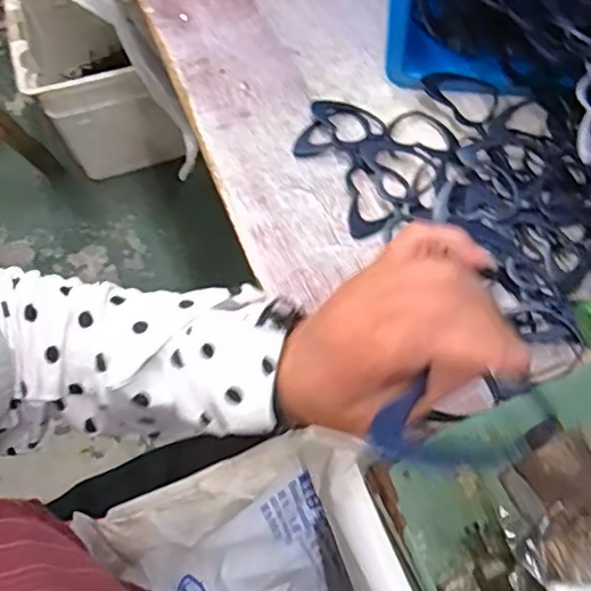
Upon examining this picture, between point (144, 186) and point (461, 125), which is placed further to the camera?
point (144, 186)

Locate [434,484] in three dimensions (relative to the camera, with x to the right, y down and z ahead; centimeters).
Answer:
(8.4, 11.4, 40.0)

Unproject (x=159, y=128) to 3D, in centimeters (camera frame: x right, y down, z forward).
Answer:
(-29.0, -35.9, 136.6)

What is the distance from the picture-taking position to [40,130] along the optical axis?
162.4 centimetres

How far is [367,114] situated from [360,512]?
0.352 m

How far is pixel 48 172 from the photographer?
57.32 inches

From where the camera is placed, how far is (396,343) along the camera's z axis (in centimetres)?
25.0

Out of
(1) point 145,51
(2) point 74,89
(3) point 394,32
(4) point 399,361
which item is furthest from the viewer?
(2) point 74,89

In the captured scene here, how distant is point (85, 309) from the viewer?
0.359 meters

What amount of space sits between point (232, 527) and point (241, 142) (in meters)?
0.330

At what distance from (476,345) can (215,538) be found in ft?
0.991

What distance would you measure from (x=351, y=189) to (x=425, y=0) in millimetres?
184

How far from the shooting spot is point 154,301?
36.3 cm

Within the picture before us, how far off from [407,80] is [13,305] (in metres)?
0.420

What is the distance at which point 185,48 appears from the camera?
0.660m

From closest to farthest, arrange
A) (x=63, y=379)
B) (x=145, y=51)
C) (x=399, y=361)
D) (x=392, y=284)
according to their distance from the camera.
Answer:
(x=399, y=361) < (x=392, y=284) < (x=63, y=379) < (x=145, y=51)

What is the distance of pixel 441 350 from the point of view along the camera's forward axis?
0.243 m

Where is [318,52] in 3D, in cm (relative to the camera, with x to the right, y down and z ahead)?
(2.4, -25.3, 65.5)

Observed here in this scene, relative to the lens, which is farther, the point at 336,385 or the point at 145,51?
the point at 145,51

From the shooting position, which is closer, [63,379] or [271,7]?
[63,379]

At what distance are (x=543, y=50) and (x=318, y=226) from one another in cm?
23.1

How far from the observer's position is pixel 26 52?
125.3 cm

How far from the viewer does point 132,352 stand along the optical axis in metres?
0.343
